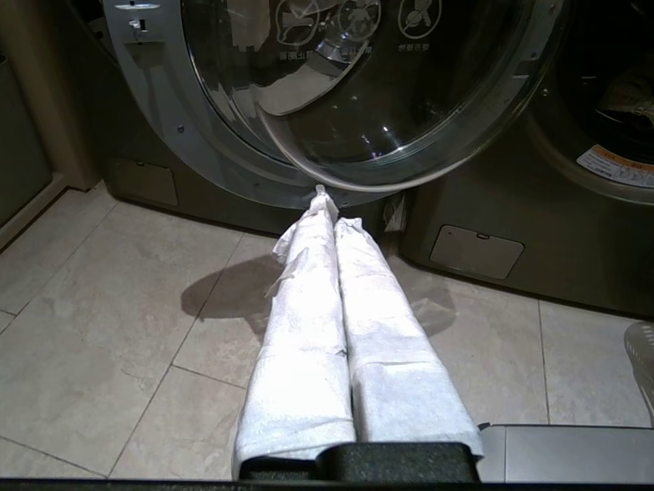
[request] Estimate the camera's range to the point at 533,281. In inches, please. Round it.
[reply] 38 inches
[request] what's the real distance the point at 533,281 to the point at 629,170
In inches, please. Round it.
[reply] 11 inches
[request] Of the point at 227,99 and the point at 623,338, which lies nearer to the camera?
[reply] the point at 227,99
[request] What's the distance to the point at 652,366 from the camera position? In inches, please. Round it.
[reply] 36 inches
[request] From the camera's point of view, is the point at 511,224 more than 70 inches away? (Y/N)
[reply] N
[request] Quick sanity check: the point at 118,241 more than 20 inches out from the camera? (Y/N)
[reply] Y
